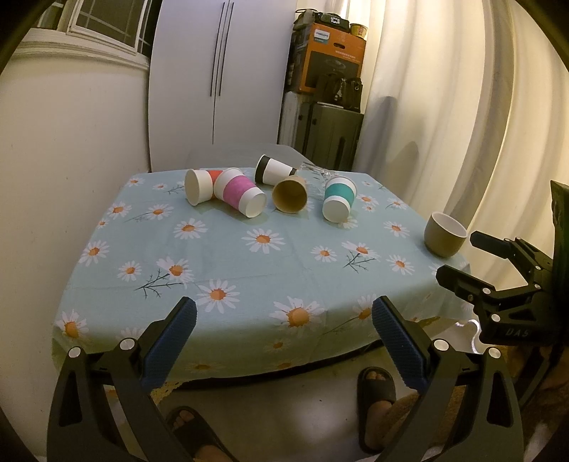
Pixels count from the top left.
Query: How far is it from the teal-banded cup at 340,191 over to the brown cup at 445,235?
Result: 23.6 cm
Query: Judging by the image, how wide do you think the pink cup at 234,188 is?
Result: 5.9 cm
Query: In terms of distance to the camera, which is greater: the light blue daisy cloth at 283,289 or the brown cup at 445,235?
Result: the brown cup
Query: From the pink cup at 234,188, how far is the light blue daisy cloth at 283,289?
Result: 21.1 cm
